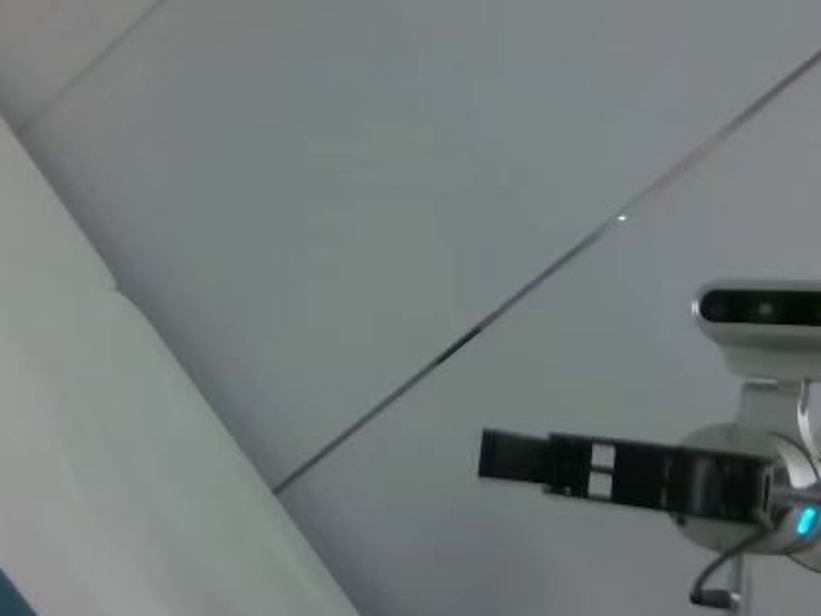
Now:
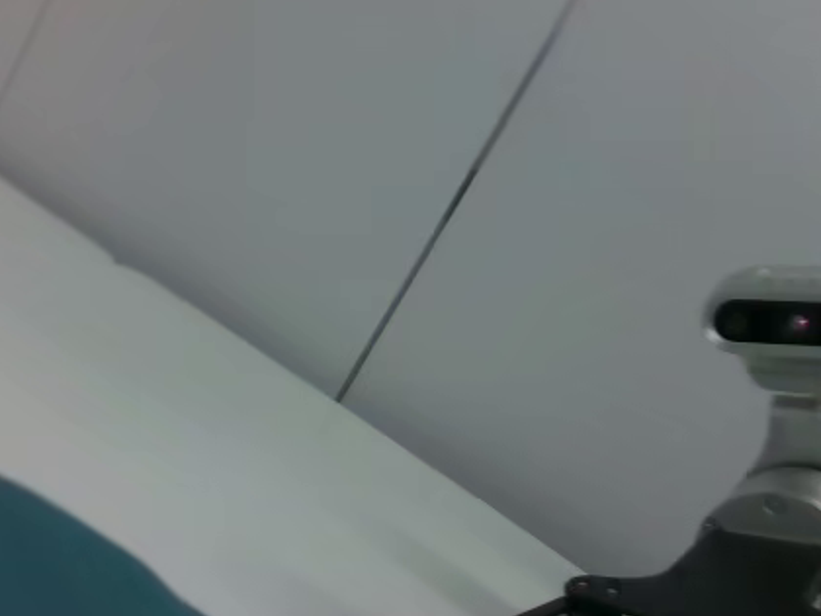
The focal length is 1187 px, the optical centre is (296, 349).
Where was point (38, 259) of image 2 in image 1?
[47, 270]
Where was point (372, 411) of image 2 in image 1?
[306, 522]
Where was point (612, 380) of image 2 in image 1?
[535, 569]
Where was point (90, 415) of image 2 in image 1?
[55, 461]
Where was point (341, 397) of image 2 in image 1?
[278, 491]
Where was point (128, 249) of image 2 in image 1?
[130, 279]
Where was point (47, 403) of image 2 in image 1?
[20, 439]
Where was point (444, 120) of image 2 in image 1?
[466, 274]
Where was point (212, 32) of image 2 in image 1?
[282, 111]
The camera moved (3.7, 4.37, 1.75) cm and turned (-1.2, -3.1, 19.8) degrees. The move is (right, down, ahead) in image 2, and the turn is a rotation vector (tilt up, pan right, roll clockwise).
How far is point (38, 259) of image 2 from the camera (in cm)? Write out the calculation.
Match in image 1: (47, 270)
Lens distortion: small
Corrected for the turn = (47, 270) rotated by (1.2, 3.1, -19.8) degrees = (96, 324)
Disparity in y = 324 - 259 = 65 px
Pixels from centre = 324 - 349 = -25 px
Depth = (focal length × move down - pixels from centre × move ahead) / disparity = (1187 × 4.37 - (-25) × 1.75) / 65 = (5187.19 - (-43.75)) / 65 = 5230.94 / 65 = 80.5 cm
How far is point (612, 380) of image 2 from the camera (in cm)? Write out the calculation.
Match in image 1: (535, 569)
Lens distortion: small
Corrected for the turn = (535, 569) rotated by (1.2, 3.1, -19.8) degrees = (658, 441)
Disparity in y = 441 - 380 = 61 px
Pixels from centre = 441 - 349 = 92 px
Depth = (focal length × move down - pixels from centre × move ahead) / disparity = (1187 × 4.37 - 92 × 1.75) / 61 = (5187.19 - 161) / 61 = 5026.19 / 61 = 82.4 cm
